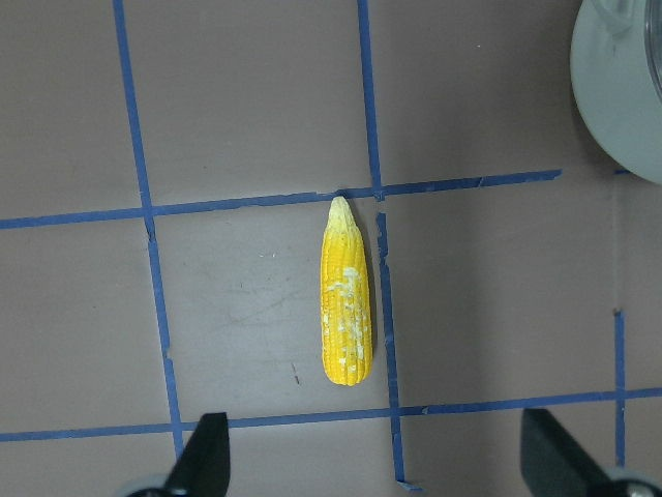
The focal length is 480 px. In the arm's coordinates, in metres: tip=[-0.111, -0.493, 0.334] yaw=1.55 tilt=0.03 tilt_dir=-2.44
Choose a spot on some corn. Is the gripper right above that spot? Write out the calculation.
Corn: at (343, 271)
Where the gripper would land: (356, 284)
Error right in the image ≈ -0.011 m
Error up in the image ≈ 0.013 m
Image right, in the arm's axes = (cos(yaw), sin(yaw)) = (cos(1.55), sin(1.55)) = (0.021, 1.000)
Image up, in the arm's axes = (-sin(yaw), cos(yaw)) = (-1.000, 0.021)
Move = error right × image right + error up × image up = -0.011 × (0.021, 1.000) + 0.013 × (-1.000, 0.021) = (-0.013, -0.011) m
Goal = tip + move = (-0.111, -0.493) + (-0.013, -0.011) = (-0.124, -0.504) m
Distance to move = √((-0.013)² + (-0.011)²) = 0.017 m
Lined up (within 0.02 m)? 0.017 < 0.02, so yes
